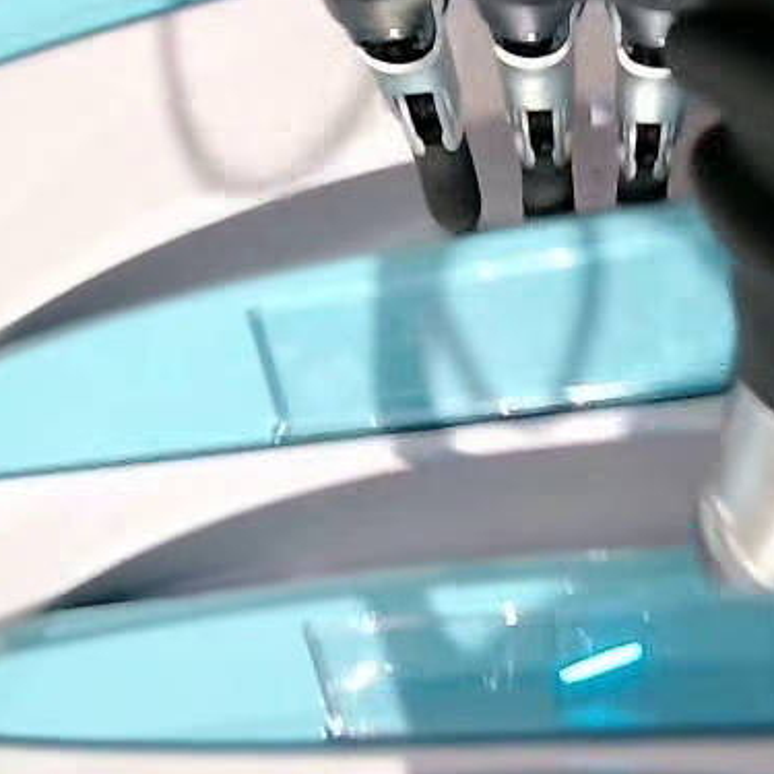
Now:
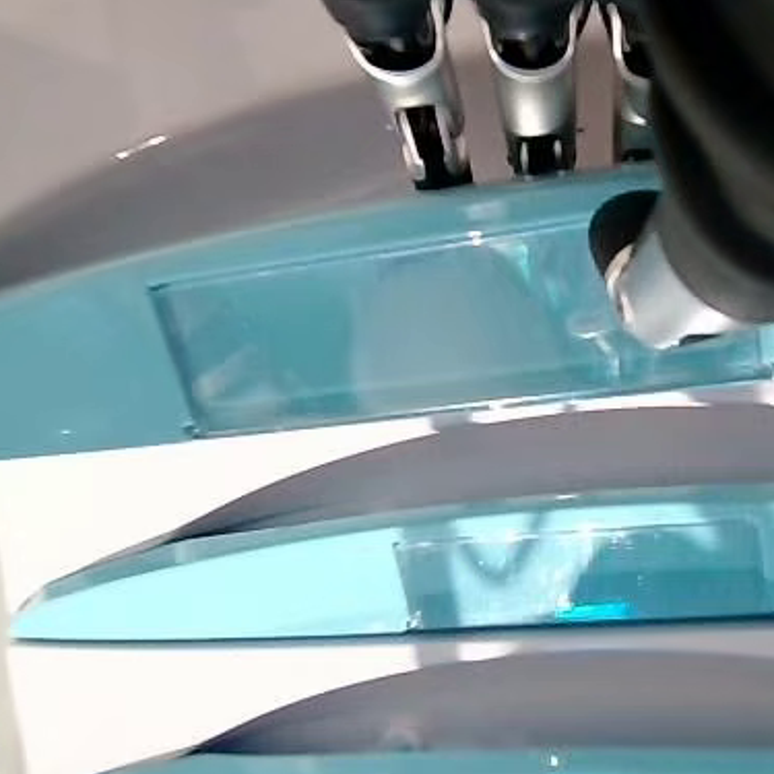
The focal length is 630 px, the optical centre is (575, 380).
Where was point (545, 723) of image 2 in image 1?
out of view
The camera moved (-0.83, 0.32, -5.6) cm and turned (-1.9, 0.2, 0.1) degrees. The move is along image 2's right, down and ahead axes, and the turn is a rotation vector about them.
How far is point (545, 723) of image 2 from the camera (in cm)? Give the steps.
In image 1: out of view, so can't triangulate
Depth by eye ≈ 15.7 cm
